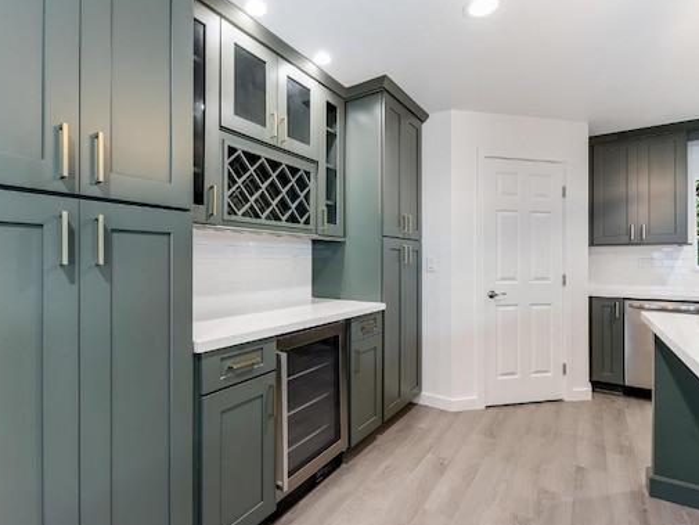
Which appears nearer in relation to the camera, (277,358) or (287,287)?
(277,358)

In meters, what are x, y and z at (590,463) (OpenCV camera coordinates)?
(1.42, 1.19, 2.33)

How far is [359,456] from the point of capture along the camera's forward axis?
94.6 inches

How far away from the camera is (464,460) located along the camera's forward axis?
92.6 inches

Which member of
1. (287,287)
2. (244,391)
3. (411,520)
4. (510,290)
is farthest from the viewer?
(510,290)

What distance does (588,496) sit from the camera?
78.4 inches

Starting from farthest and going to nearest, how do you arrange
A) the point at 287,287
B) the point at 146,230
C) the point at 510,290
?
the point at 510,290
the point at 287,287
the point at 146,230

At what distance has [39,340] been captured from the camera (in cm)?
94

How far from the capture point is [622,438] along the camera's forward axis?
2.66 m

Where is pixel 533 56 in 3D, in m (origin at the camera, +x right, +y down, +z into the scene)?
(1.09, -1.23, 2.35)

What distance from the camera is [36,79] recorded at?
3.06 ft

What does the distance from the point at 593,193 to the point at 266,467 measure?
3836 millimetres

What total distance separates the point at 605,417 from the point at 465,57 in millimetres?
2808

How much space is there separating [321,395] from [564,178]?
2.78m

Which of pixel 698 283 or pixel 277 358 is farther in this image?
pixel 698 283

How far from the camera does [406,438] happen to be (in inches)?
104

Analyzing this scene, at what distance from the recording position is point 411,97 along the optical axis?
2959mm

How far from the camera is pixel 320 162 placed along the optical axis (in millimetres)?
2491

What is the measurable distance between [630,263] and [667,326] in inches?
101

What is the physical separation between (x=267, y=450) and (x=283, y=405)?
19cm

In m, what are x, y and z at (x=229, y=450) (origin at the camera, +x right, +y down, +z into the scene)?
(-0.45, 0.71, 1.45)

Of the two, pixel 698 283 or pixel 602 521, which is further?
pixel 698 283

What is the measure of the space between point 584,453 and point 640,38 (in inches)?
95.6
